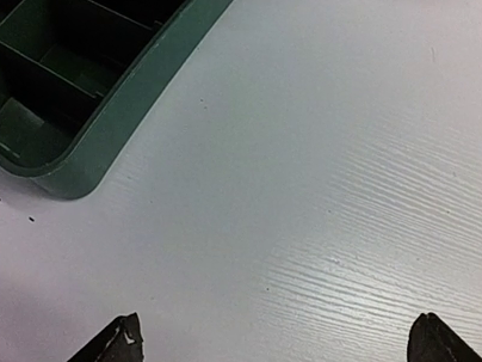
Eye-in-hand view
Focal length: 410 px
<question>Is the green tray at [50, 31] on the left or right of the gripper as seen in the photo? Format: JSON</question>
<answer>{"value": "left"}</answer>
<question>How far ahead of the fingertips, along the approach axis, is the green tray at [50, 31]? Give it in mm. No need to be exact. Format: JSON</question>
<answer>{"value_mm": 232}</answer>
